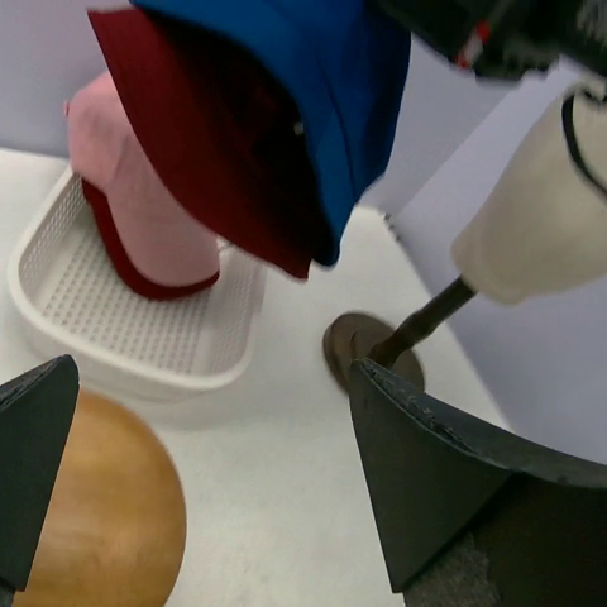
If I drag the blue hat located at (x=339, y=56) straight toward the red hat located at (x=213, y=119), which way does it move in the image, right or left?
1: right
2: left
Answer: 2
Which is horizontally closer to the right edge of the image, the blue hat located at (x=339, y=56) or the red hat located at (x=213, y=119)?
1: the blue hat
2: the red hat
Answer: 1
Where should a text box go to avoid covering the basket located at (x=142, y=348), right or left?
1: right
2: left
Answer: 1
